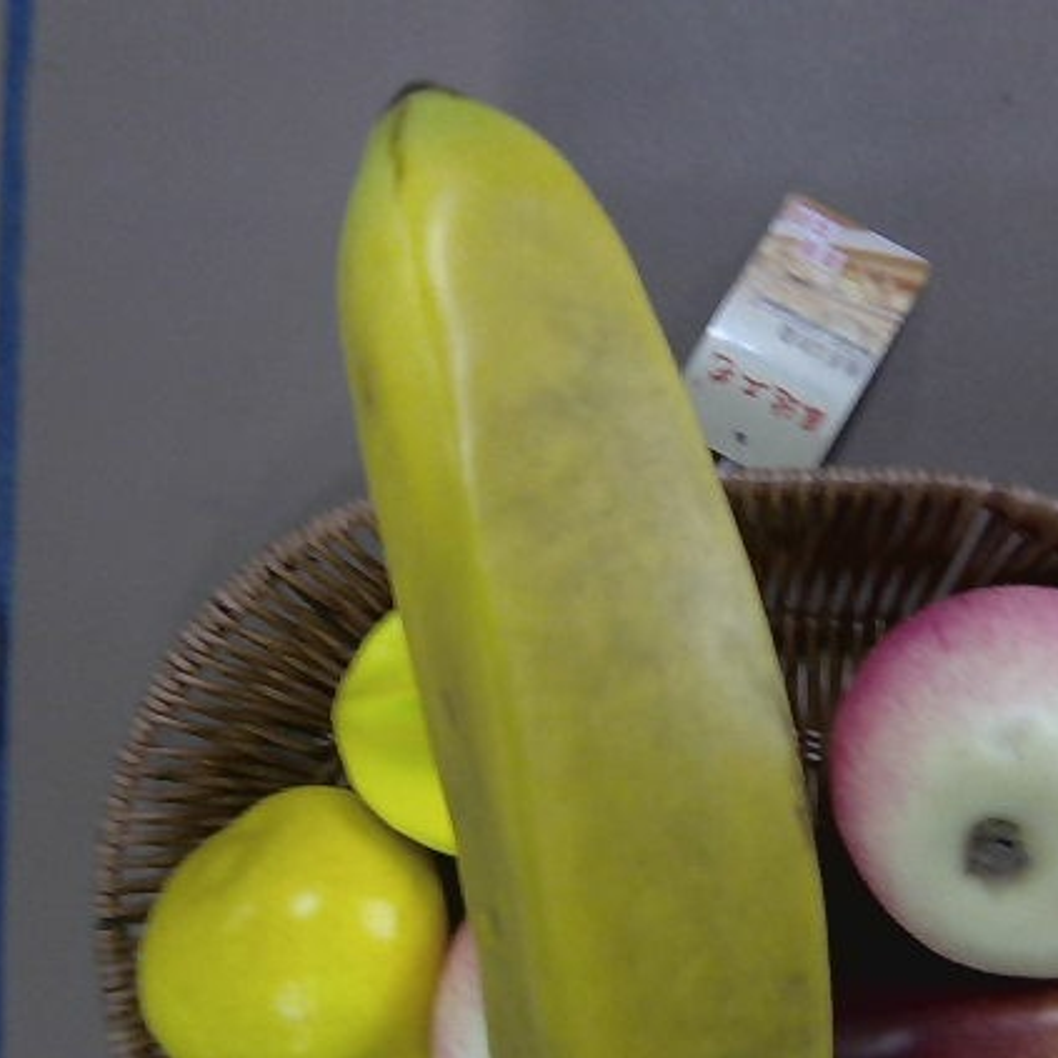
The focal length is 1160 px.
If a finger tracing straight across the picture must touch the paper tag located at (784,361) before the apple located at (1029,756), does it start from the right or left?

left

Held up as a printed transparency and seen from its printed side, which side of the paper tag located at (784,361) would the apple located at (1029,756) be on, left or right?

right

